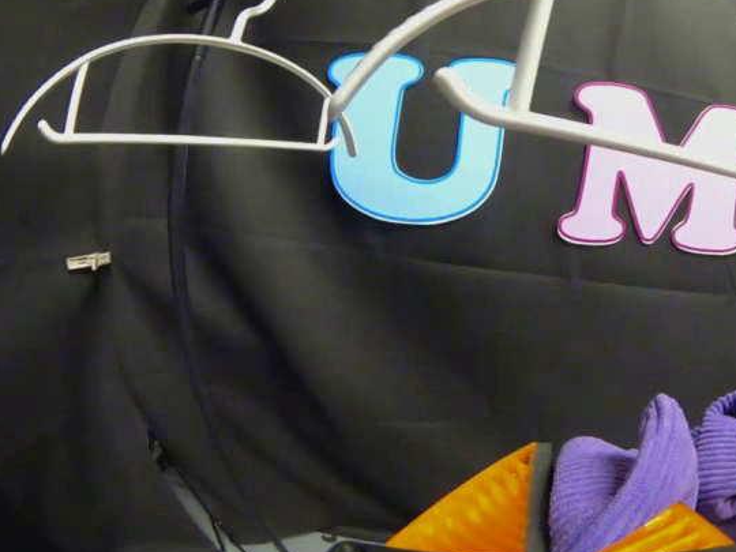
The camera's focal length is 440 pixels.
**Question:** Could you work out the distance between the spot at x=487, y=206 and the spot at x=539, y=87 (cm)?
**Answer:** 23.7cm

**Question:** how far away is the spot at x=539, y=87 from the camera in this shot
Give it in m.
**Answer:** 0.584m

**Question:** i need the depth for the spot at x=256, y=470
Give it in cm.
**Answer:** 84.7cm

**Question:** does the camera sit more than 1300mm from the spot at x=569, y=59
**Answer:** no

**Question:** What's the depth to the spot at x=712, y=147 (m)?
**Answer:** 0.507m

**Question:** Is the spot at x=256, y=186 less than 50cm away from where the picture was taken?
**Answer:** no

